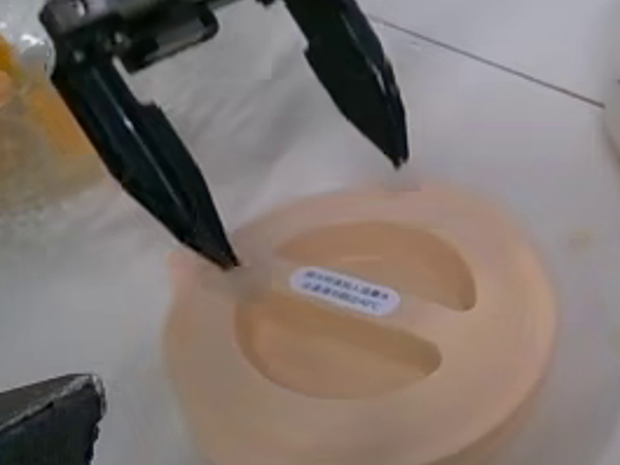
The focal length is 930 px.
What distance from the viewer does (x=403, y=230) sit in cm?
32.4

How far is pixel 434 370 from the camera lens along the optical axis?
281 millimetres

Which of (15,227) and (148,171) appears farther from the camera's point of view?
(15,227)

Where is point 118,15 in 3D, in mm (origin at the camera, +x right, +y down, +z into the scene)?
(-51, -58, 259)

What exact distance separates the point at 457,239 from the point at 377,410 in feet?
0.252

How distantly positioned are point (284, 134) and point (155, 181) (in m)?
0.148

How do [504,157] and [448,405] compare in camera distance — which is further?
[504,157]

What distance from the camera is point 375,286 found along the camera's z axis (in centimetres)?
30.4

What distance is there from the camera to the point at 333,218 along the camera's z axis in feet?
1.091

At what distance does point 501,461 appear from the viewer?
0.882ft

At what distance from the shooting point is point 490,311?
29.2 centimetres

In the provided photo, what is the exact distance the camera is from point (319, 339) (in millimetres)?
299

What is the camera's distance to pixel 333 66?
0.308 metres

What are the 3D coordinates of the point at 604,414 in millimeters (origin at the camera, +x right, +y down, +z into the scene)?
(91, 56, 277)

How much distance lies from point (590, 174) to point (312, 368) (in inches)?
5.77

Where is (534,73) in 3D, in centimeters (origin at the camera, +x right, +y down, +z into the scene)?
(10.3, -7.1, 43.0)

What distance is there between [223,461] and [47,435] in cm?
19.6

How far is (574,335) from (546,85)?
0.507ft

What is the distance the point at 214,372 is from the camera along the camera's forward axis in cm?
29.3

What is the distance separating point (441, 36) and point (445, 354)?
0.745ft
